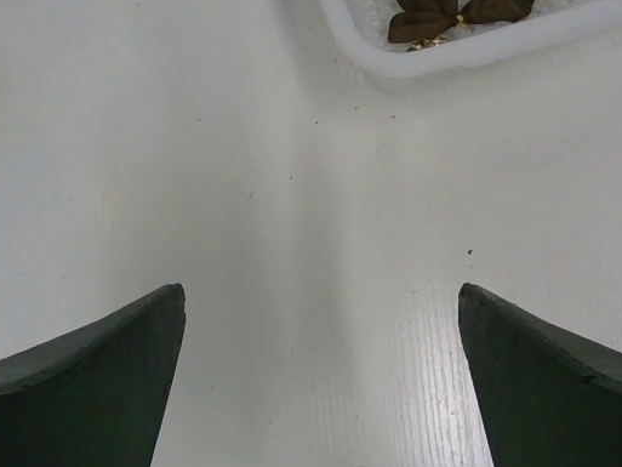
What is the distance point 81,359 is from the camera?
90 mm

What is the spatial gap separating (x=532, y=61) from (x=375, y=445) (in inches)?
11.94

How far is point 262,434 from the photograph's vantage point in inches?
12.55

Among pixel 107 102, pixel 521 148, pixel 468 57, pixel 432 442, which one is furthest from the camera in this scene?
pixel 107 102

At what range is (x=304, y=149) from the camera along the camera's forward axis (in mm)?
355

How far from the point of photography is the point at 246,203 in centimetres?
35.1

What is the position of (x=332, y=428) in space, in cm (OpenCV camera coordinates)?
(1.5, 13.2, 31.7)

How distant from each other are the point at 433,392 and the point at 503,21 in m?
0.279

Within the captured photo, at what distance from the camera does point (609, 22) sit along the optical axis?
0.851ft

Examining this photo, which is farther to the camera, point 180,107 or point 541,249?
point 180,107

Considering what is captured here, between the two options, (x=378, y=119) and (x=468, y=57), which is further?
(x=378, y=119)

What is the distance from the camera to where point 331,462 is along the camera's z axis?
0.312 m

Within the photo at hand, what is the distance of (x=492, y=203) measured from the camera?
1.107ft

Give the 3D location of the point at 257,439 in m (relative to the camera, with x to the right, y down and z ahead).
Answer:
(-0.036, 0.140, 0.318)

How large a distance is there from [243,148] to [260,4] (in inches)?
4.81

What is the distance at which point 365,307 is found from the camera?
0.330 metres

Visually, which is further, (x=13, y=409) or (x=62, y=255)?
(x=62, y=255)

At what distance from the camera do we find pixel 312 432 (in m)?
0.317

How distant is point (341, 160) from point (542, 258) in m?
0.159

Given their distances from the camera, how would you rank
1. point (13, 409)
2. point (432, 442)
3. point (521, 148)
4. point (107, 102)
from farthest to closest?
point (107, 102), point (521, 148), point (432, 442), point (13, 409)

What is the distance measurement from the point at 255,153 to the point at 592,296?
261mm

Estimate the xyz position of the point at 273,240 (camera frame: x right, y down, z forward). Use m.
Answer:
(-0.027, 0.005, 0.344)

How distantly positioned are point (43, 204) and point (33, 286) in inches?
2.45
